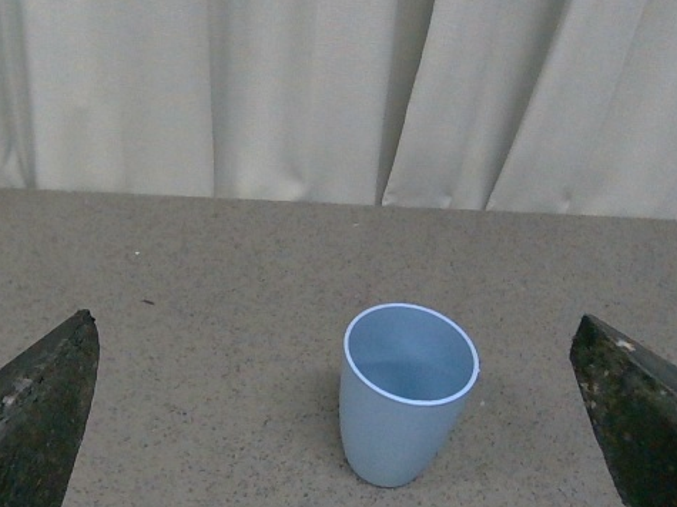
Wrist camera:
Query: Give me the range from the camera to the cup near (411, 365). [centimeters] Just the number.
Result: 38
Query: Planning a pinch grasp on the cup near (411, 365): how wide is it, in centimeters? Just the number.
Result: 7
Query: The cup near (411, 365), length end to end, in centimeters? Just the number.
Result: 11
